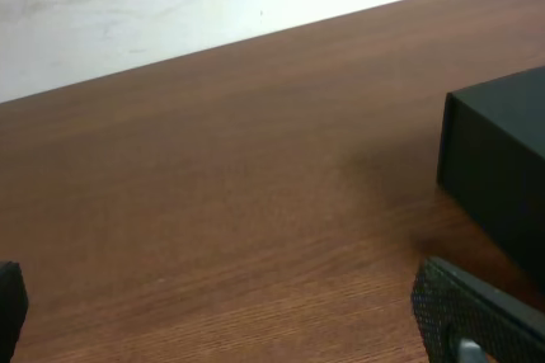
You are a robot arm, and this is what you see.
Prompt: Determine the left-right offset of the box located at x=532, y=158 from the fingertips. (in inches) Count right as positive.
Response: +6.6

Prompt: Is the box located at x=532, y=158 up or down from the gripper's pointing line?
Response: down

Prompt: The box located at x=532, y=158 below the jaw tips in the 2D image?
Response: no

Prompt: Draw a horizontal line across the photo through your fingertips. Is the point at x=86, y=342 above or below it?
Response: below

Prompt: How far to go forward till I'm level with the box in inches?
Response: 4.8

